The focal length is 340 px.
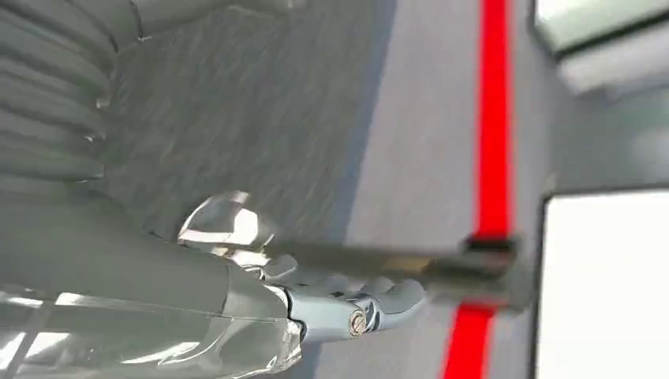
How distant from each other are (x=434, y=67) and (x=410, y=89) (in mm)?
257

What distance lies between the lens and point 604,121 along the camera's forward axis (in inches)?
122.55

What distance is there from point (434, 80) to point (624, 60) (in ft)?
7.329

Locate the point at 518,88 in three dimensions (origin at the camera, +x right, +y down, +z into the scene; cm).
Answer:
(121.0, -68.6, 223.1)

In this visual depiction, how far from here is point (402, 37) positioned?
167.2 centimetres

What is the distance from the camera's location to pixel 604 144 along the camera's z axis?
9.986 ft

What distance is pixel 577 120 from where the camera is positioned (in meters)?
2.777

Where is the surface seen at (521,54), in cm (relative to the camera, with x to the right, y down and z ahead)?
(125.8, -93.3, 228.8)

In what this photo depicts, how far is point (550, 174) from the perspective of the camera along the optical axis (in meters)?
2.390

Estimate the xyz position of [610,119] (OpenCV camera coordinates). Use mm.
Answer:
(2599, -686, 3189)

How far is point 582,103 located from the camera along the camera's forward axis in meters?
2.869

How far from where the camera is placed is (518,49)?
7.456 ft

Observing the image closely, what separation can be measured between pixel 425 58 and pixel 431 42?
0.120 meters

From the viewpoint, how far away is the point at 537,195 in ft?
7.400

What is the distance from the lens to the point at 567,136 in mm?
2625
